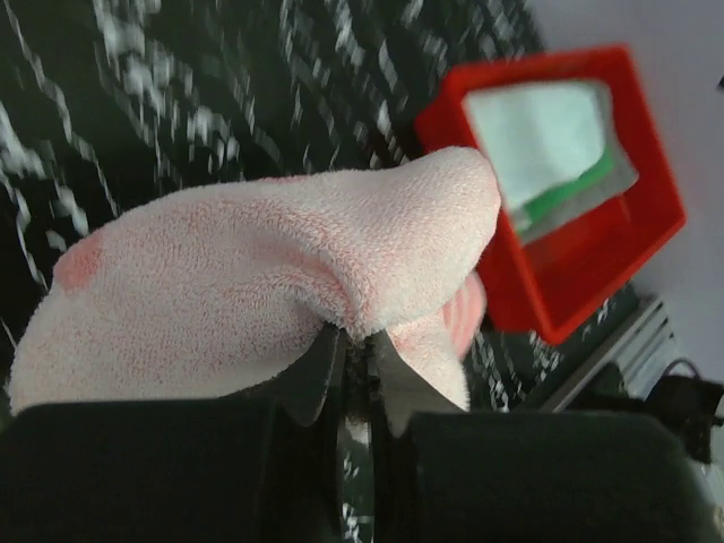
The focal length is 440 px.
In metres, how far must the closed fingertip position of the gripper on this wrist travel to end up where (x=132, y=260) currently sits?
0.08

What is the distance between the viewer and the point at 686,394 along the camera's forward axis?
0.49 m

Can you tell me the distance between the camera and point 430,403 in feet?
0.26

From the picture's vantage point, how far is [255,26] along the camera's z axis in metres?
0.43

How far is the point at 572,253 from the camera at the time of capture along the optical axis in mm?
644

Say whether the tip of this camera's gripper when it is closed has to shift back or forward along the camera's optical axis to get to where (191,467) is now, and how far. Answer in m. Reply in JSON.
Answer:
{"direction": "back", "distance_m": 0.113}

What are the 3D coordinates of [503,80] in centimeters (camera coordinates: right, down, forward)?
(16.2, -22.5, 50.5)

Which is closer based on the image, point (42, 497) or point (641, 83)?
point (42, 497)

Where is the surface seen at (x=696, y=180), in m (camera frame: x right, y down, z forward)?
(0.509, -0.146, 0.667)

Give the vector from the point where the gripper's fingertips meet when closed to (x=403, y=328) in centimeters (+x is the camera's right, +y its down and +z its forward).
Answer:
(1.4, -0.3, -1.4)

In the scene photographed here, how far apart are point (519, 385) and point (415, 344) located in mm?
452

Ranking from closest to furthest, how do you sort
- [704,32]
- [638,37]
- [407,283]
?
[407,283] → [704,32] → [638,37]

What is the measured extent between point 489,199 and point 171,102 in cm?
31.5

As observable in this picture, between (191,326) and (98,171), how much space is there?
0.25 meters

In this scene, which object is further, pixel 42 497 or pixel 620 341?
pixel 620 341

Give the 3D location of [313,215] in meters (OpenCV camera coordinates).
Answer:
(-0.016, -0.019, 0.142)

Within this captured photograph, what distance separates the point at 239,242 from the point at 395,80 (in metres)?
0.44

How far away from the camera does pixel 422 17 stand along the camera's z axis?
1.874 ft

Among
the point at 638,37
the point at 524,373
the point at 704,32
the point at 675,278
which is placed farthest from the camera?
the point at 675,278

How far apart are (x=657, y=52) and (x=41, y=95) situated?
772 mm

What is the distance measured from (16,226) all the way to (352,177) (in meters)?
0.26

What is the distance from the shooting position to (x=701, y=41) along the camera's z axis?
606mm

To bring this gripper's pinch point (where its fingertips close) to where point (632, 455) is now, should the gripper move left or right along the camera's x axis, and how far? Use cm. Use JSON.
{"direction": "right", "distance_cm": 2.2}

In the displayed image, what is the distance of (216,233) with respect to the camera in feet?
0.50

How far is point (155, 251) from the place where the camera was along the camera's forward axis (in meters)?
0.15

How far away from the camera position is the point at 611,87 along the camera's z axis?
0.69 m
